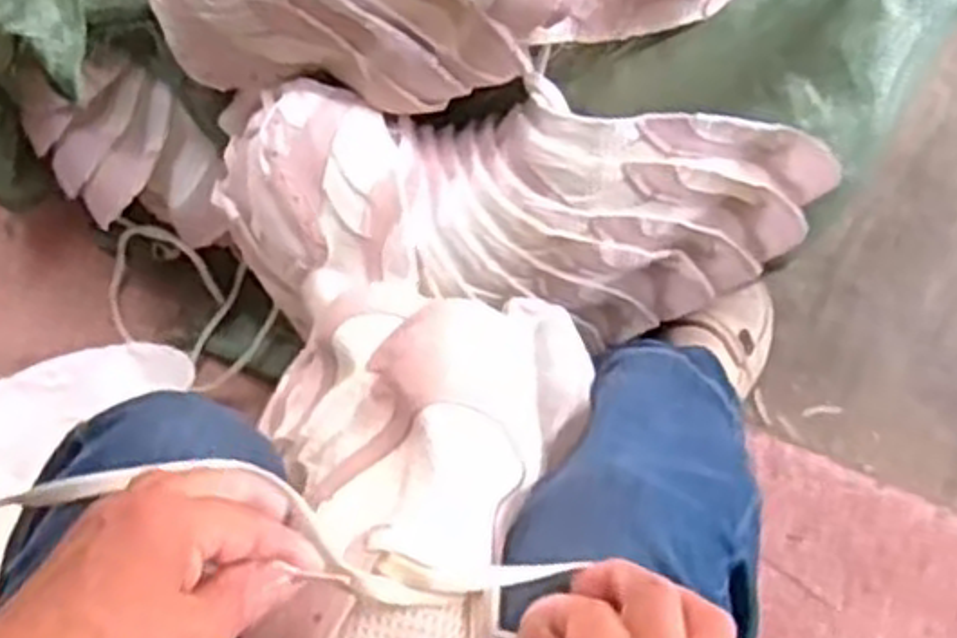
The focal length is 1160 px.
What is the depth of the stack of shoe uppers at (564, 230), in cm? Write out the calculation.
Endpoints: (216, 195), (807, 234)
True size ≈ 38.5 cm
Size in the image = √((807 − 216)² + (234 − 195)²) = 592 px
Distance = focal length × true size / size in the image = 1160 × 38.5 / 592 = 75.4 cm
